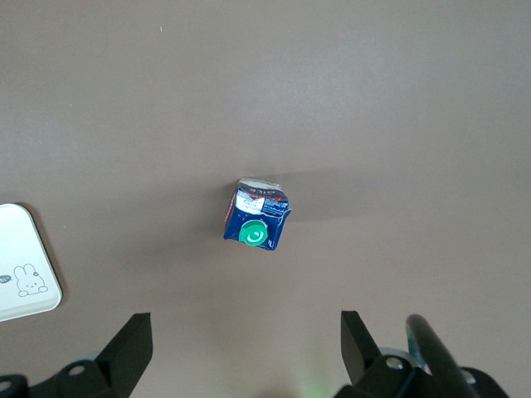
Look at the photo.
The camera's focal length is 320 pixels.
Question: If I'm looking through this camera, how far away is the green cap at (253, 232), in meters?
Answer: Somewhere near 0.391 m.

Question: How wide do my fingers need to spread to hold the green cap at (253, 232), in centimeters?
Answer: The green cap at (253, 232): about 3.2 cm.

